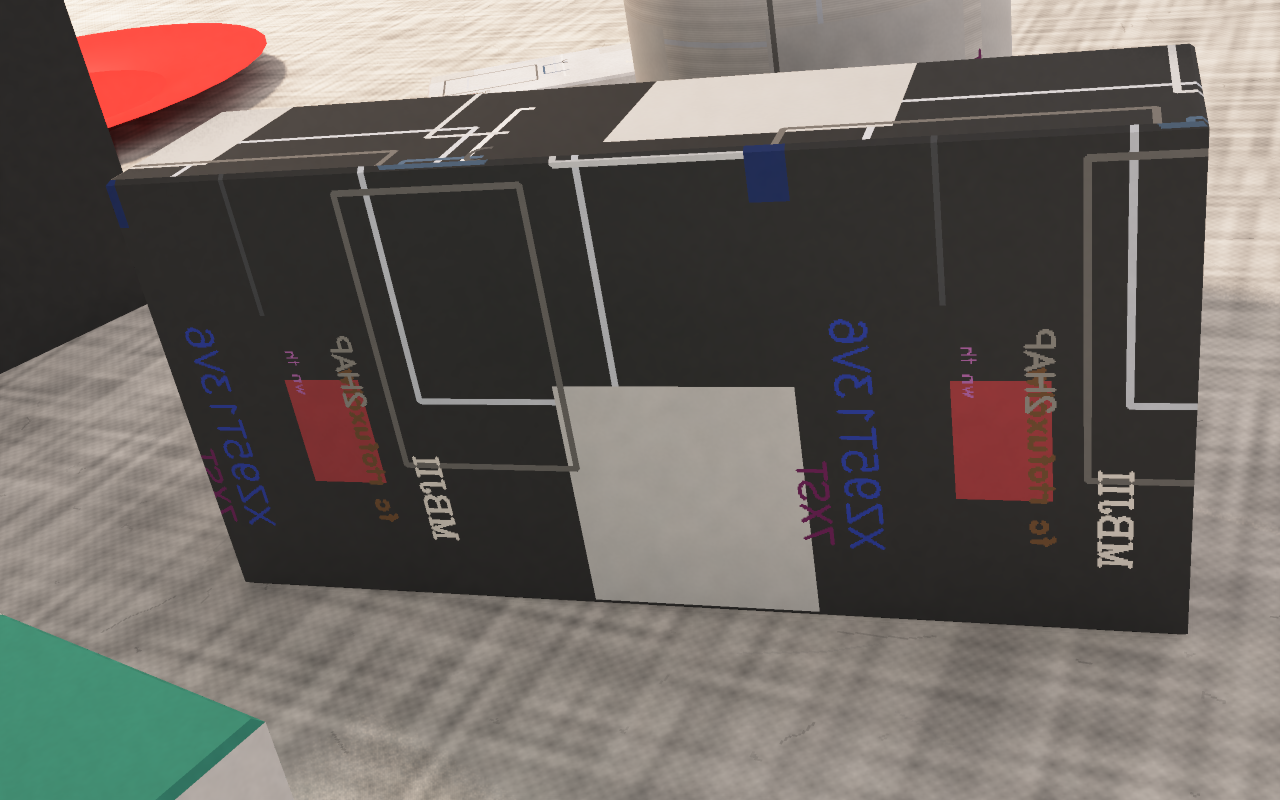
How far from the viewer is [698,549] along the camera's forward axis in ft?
0.81

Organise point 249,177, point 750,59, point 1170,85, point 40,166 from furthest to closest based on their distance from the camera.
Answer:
point 40,166
point 750,59
point 249,177
point 1170,85

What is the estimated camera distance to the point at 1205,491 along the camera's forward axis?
0.865ft

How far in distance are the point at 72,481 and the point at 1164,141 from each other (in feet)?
0.87

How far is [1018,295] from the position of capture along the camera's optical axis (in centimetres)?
20.7

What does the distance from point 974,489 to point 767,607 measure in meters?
0.05

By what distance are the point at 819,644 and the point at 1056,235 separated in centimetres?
8.3

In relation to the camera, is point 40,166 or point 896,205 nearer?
point 896,205

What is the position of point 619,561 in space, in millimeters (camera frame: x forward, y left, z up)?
(255, 4, -30)

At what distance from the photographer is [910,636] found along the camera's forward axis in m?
0.24

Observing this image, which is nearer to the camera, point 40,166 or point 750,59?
point 750,59

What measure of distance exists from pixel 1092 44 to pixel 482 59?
0.28 metres

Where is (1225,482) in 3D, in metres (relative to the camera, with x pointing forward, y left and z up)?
(0.265, -0.112, -0.016)

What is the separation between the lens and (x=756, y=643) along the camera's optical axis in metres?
0.24

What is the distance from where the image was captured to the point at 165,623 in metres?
0.28

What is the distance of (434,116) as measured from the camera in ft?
0.82

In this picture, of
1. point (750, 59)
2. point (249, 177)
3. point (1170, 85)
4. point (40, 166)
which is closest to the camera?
point (1170, 85)

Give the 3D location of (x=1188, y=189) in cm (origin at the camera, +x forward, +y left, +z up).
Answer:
(19.2, -7.6, 2.9)

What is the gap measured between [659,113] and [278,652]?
125 millimetres

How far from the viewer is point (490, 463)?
0.25 m

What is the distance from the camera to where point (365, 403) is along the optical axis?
0.831 feet

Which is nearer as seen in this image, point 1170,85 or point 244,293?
point 1170,85

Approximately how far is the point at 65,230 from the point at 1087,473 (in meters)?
0.32
